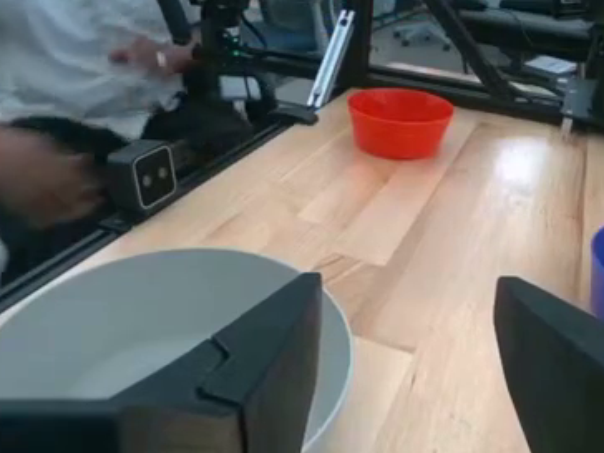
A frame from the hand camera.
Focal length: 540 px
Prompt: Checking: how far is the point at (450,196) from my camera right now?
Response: 0.505 metres

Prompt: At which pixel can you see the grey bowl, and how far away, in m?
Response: (156,342), 0.337 metres

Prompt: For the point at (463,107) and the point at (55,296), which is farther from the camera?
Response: the point at (463,107)

